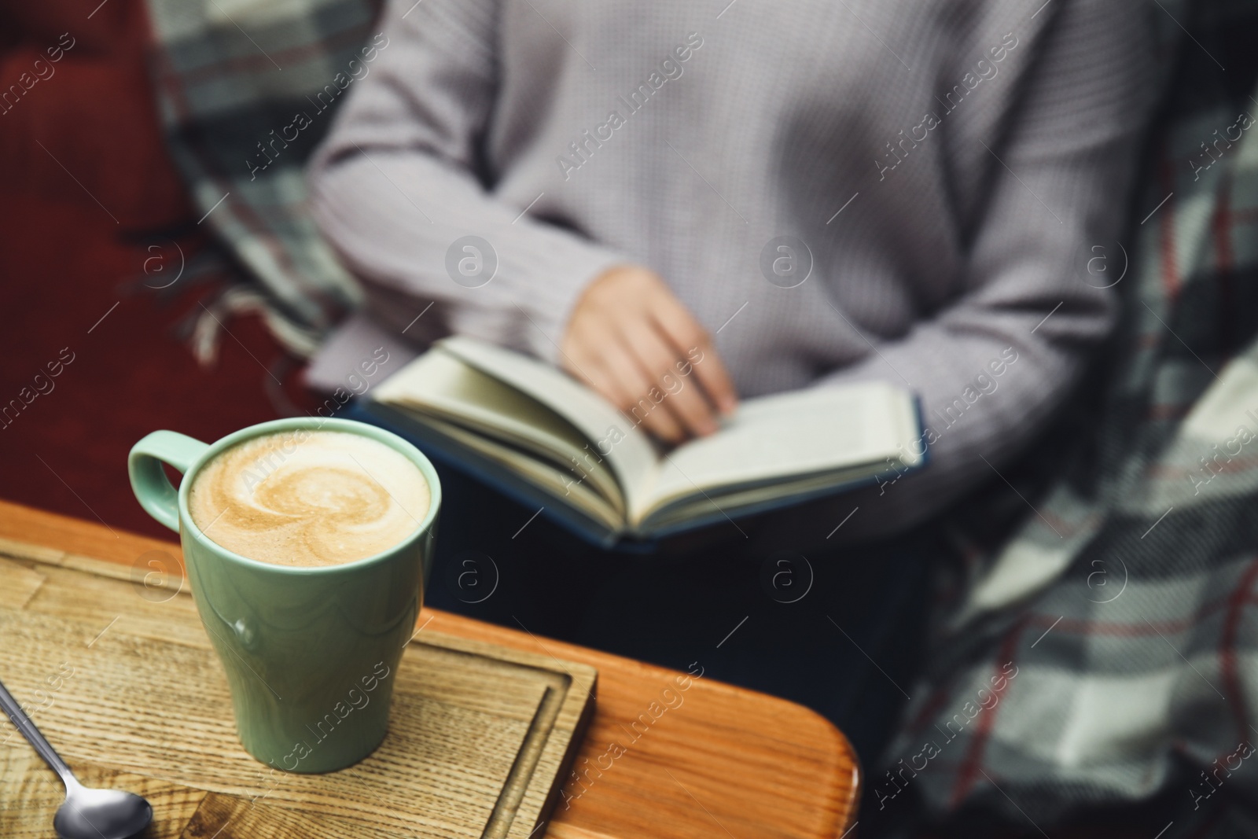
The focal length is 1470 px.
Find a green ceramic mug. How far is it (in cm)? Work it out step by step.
Position in the image: (296, 612)
Edges: (185, 436), (369, 752)
Apparent span = √((369 - 185)² + (752 - 436)²) = 366 px
Real span ≈ 12.1 cm
Depth = focal length · real span / apparent span = 1470 · 12.1 / 366 = 48.6 cm
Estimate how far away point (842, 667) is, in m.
0.729
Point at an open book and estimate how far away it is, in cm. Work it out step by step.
Position in the image: (629, 461)
Edges: (365, 413), (916, 465)
Apparent span = √((916 - 365)² + (465 - 413)²) = 553 px
Real span ≈ 25.6 cm
Depth = focal length · real span / apparent span = 1470 · 25.6 / 553 = 68.1 cm
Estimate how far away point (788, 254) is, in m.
0.788
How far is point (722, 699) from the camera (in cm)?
56.4
